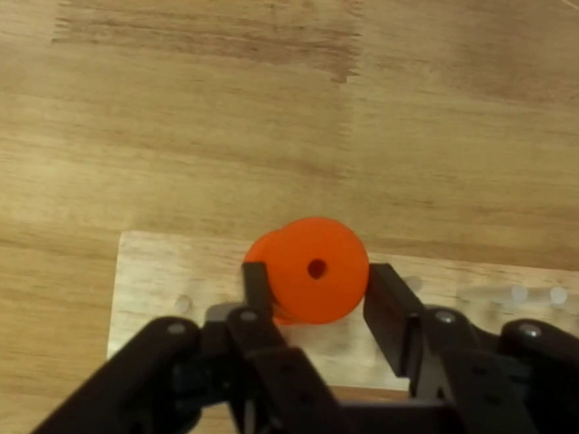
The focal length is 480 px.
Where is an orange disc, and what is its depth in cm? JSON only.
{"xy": [325, 296], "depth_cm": 15.8}
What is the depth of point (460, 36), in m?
0.225
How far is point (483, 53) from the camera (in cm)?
22.5
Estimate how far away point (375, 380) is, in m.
0.194
